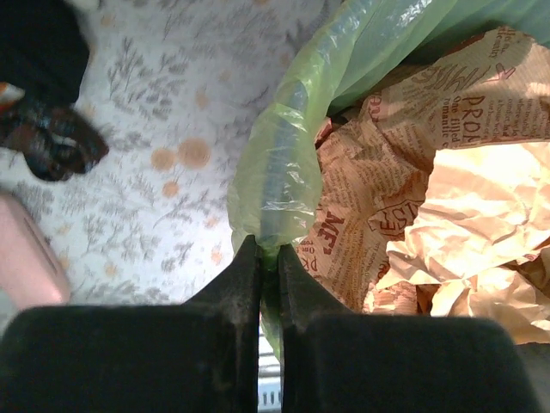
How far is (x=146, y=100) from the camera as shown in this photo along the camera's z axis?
41.0cm

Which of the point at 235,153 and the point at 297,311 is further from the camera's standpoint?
the point at 235,153

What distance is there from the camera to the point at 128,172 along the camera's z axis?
429 millimetres

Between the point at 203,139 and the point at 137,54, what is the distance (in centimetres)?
12.7

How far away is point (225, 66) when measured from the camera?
399 mm

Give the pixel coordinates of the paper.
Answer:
(447, 189)

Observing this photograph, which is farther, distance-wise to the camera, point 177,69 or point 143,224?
point 143,224

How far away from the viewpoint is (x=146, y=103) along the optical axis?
411 mm

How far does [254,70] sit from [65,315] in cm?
40.7

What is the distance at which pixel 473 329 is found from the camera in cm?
3.5

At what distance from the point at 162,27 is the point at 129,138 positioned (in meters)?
0.138

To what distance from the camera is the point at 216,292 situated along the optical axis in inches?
3.42

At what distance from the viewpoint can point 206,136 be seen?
16.37 inches

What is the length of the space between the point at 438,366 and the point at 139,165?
44.4 centimetres

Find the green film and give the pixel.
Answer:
(275, 172)

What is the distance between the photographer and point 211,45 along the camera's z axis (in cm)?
39.4

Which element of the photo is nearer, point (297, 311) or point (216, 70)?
point (297, 311)

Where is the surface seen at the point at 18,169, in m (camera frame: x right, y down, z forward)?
(-0.339, -0.057, 0.437)

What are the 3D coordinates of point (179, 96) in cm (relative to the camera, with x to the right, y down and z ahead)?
(-11.6, -14.2, 40.7)
